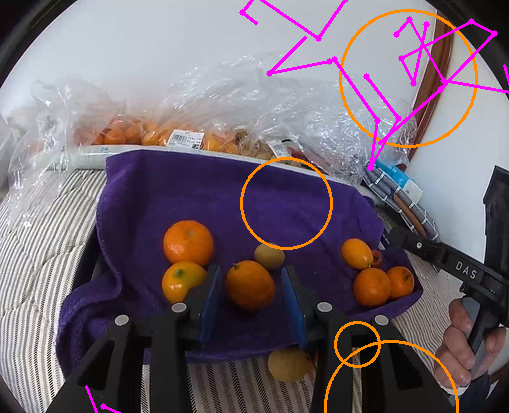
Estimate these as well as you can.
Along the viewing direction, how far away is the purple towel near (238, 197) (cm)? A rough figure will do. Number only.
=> 23
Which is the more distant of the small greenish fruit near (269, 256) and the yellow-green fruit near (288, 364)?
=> small greenish fruit
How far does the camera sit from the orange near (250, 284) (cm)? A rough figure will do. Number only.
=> 12
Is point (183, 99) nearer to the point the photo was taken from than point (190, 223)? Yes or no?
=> No.
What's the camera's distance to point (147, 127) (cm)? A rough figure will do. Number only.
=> 27
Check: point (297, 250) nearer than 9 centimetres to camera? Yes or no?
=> No.
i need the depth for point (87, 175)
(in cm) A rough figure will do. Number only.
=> 20
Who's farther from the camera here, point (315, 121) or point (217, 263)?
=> point (315, 121)
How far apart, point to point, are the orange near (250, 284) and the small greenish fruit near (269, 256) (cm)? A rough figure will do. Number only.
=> 5
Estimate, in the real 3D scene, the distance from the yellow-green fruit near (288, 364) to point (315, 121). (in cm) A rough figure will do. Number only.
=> 37
